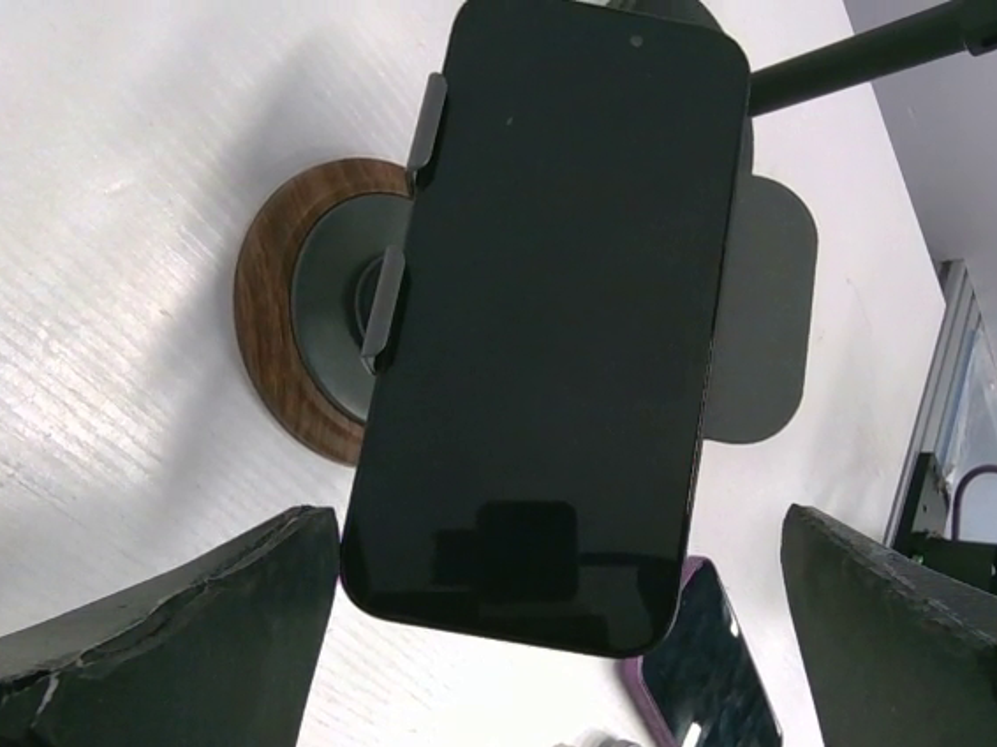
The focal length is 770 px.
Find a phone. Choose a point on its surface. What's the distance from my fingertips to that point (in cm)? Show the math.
Where the fingertips would meet: pixel (557, 526), depth ≈ 14.9 cm
Phone: pixel (515, 532), depth ≈ 15.9 cm
Forward = object depth - fingertip depth = 15.9 - 14.9 = 1.0 cm
Right of the fingertips ≈ -0.9 cm
Down from the fingertips ≈ 0.3 cm
Straight-line distance = sqrt(forward^2 + right^2 + down^2) = sqrt(1.0^2 + (-0.9)^2 + 0.3^2) = 1.4 cm
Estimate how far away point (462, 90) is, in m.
0.178
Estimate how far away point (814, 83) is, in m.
0.296
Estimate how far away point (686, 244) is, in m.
0.175
